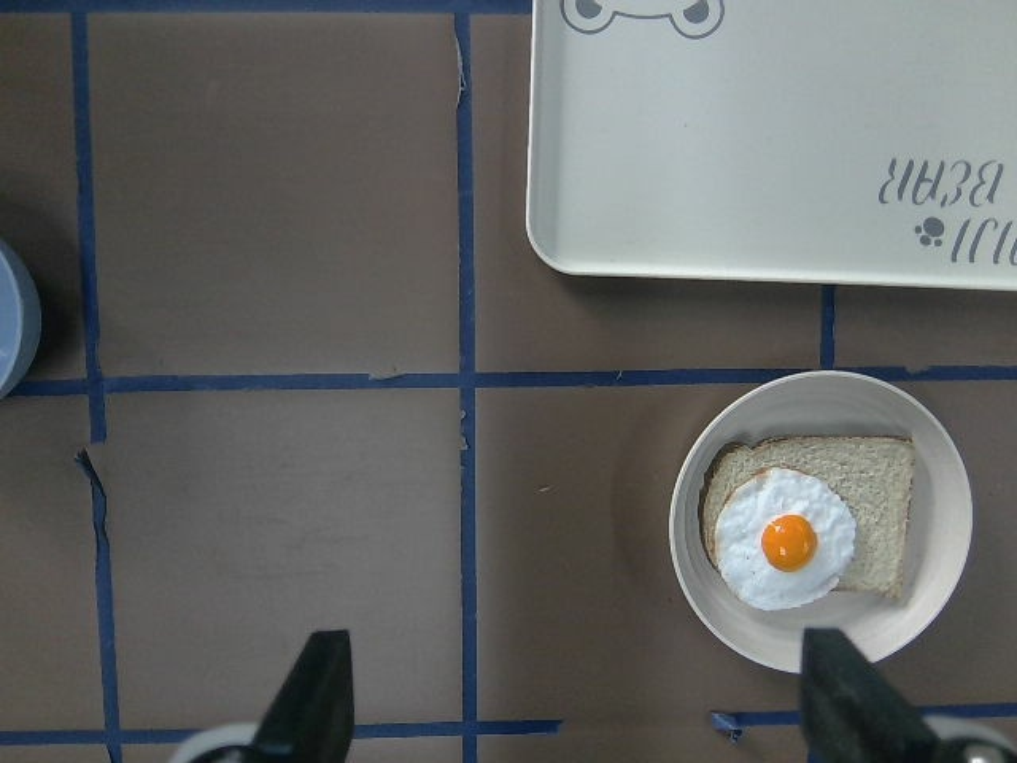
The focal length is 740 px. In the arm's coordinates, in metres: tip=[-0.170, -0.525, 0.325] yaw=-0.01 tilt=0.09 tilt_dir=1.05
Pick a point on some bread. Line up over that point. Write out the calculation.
Bread: pixel (870, 469)
Spot straight below the gripper: (512, 455)
Error right in the picture ≈ 0.234 m
Error up in the picture ≈ -0.014 m
Picture right, in the arm's axes = (cos(yaw), sin(yaw)) = (cos(-0.01), sin(-0.01)) = (1.000, -0.010)
Picture up, in the arm's axes = (-sin(yaw), cos(yaw)) = (0.010, 1.000)
Move = error right · picture right + error up · picture up = 0.234 · (1.000, -0.010) + (-0.014) · (0.010, 1.000) = (0.234, -0.016) m
Target = tip + move = (-0.170, -0.525) + (0.234, -0.016) = (0.064, -0.541) m
Distance to move = √(0.234² + (-0.016)²) = 0.235 m
Lined up before moving (within 0.02 m)? 0.235 ≥ 0.02, so no
